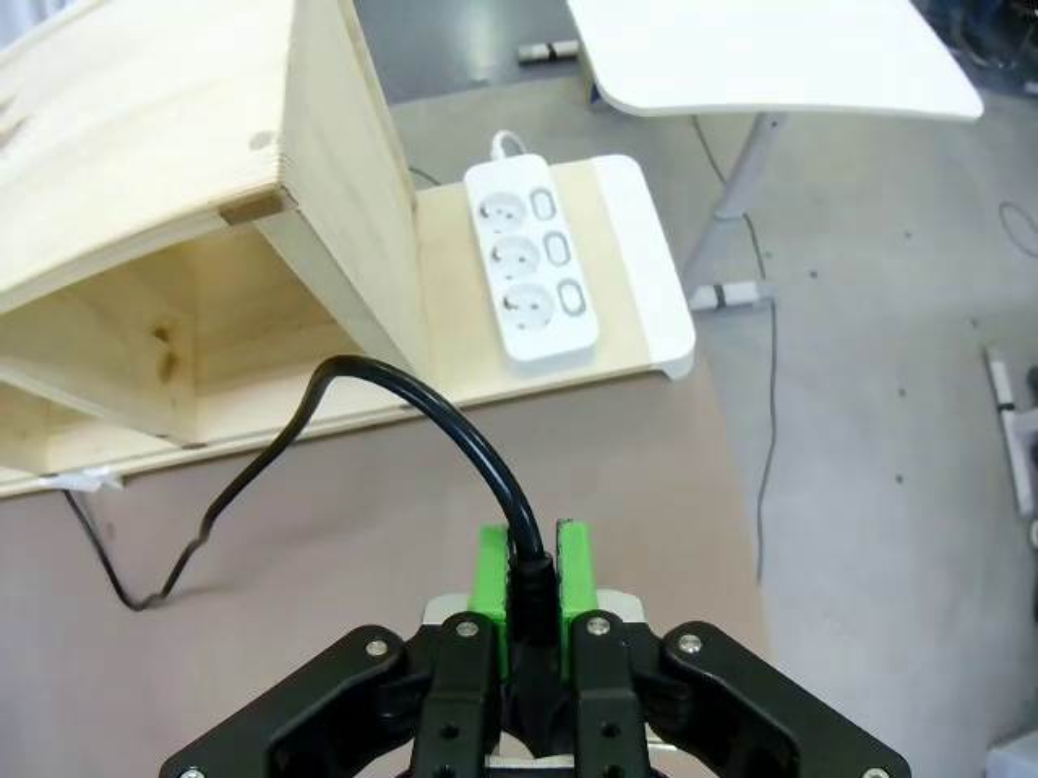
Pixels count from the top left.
I'm wondering whether the white power strip is less wide than 4 centimeters. Write 1 for yes and 0 for no.
0

